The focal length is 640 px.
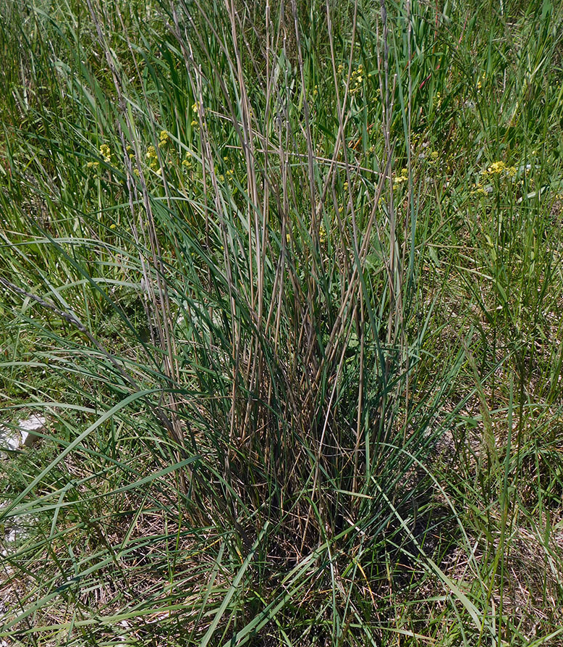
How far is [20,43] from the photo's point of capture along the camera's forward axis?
9.40 ft

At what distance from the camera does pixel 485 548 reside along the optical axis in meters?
1.43

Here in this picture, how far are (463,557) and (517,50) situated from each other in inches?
92.8

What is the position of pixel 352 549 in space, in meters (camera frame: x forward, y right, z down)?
(1.39, 0.15, 0.49)

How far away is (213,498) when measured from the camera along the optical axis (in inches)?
54.3

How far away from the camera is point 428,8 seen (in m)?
2.89

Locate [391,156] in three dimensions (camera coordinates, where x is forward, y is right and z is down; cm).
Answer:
(113, 19, -29)

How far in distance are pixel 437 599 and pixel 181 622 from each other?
1.69 feet

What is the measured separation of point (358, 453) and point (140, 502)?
1.94 ft

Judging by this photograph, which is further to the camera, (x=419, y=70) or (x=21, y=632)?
(x=419, y=70)

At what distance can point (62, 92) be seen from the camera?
8.57ft

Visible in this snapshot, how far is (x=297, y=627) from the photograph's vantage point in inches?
52.8

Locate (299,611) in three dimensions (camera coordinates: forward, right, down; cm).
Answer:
(138, 4, 62)

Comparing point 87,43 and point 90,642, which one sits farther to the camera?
point 87,43

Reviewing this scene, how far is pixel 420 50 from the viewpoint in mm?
2611

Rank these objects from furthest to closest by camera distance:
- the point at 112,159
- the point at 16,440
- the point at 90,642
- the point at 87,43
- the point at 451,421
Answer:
the point at 87,43, the point at 112,159, the point at 16,440, the point at 451,421, the point at 90,642

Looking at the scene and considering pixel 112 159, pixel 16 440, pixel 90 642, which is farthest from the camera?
pixel 112 159

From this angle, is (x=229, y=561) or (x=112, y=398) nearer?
(x=229, y=561)

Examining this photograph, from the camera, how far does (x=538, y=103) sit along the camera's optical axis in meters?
2.56

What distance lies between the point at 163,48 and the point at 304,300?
69.5 inches

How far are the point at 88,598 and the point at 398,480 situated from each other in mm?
767

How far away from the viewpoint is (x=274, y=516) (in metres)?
1.47

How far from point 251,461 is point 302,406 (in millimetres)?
171
